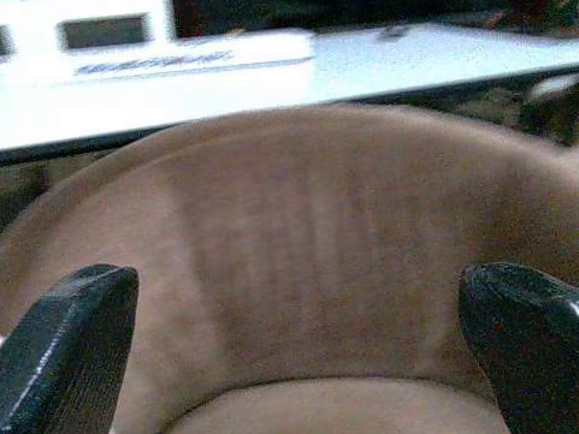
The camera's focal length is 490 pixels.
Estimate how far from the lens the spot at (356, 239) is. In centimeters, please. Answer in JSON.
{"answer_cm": 65.4}
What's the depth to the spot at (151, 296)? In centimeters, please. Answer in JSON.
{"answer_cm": 58.3}
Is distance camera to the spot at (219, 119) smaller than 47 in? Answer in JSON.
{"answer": true}
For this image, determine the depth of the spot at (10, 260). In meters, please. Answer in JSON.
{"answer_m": 0.518}
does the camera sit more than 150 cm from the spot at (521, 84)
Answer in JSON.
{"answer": false}
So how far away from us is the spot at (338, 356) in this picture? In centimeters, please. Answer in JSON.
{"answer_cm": 67.2}
